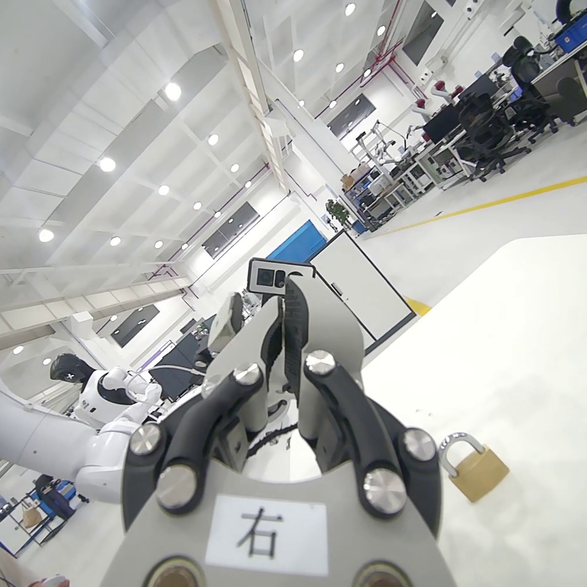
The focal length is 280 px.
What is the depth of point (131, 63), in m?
3.007
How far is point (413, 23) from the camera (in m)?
5.573
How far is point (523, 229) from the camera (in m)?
2.108
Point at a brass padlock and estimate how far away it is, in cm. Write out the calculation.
Location: (480, 473)
Endpoints: (451, 480), (487, 446)
Apparent span = sqrt((487 - 451)^2 + (480 - 446)^2) = 50 px
Real span ≈ 4.3 cm
Distance from the camera = focal length * real span / apparent span = 280 * 4.3 / 50 = 24.1 cm
